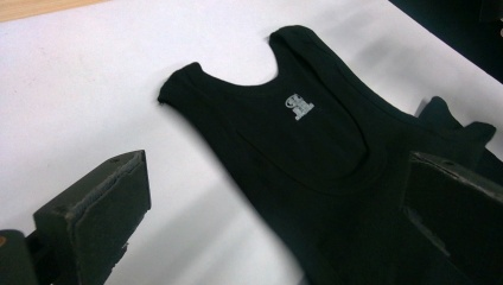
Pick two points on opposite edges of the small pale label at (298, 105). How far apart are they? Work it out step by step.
Physical size ~ 2.5 cm
Endpoints: (290, 95), (306, 114)
Size in pixels = sqrt((306 - 290)**2 + (114 - 95)**2) = 25 px
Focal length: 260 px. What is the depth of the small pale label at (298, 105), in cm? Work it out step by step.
Depth = focal length * physical size / size in pixels = 260 * 2.5 / 25 = 26.0 cm
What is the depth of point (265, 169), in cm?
20.4
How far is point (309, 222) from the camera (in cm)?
19.3
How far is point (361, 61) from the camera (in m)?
0.35
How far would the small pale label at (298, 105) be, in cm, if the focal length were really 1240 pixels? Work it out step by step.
Depth = focal length * physical size / size in pixels = 1240 * 2.5 / 25 = 124.0 cm
